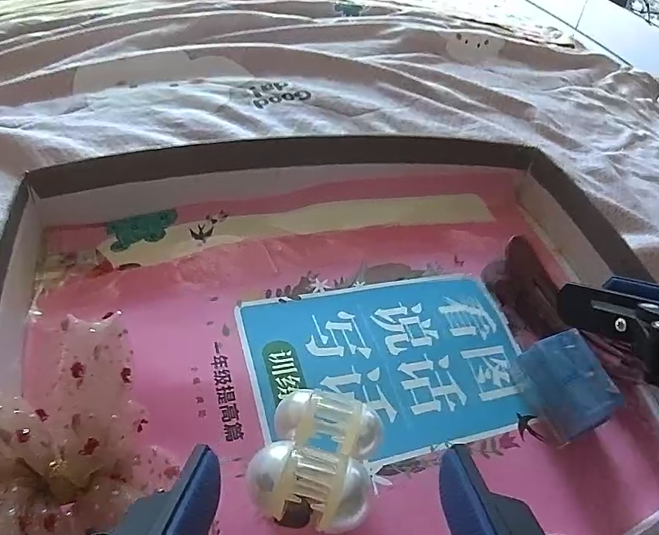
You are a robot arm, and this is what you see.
how far is it the point located at (572, 387) to the dark red hair clip located at (521, 282)
Give it in mm. A rough figure will do.
About 66 millimeters.
Of the dark red hair clip located at (521, 282) and the bedspread located at (251, 59), which one is farther from the camera?
The bedspread.
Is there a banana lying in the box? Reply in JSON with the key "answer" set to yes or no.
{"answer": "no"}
Distance from the surface at (479, 158) to the bedspread located at (251, 59) (mm)? A rough figure will do.
About 222 millimeters.
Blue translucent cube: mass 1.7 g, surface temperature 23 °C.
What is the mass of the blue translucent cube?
The blue translucent cube has a mass of 1.7 g.
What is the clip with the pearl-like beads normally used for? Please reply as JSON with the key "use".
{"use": "holding hair in place"}
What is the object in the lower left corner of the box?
It is a sheer, pale bow-like fabric piece with red specks.
